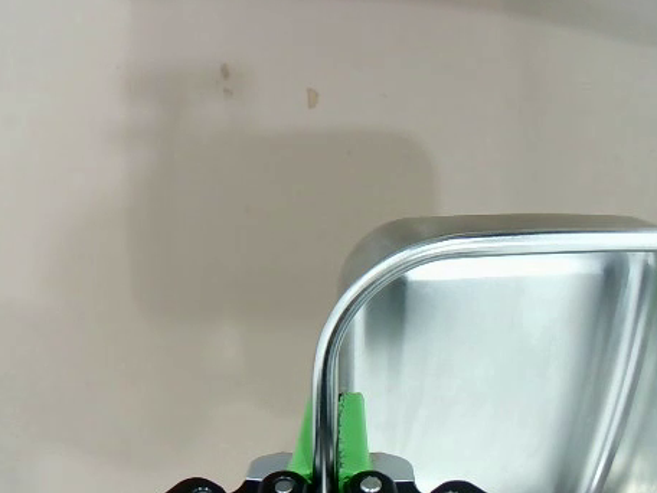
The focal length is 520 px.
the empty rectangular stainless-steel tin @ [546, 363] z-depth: 7.9 inches
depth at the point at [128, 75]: 12.5 inches
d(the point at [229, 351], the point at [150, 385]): 2.7 inches
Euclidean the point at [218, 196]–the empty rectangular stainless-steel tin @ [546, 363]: 9.0 inches
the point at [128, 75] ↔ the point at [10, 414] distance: 11.3 inches
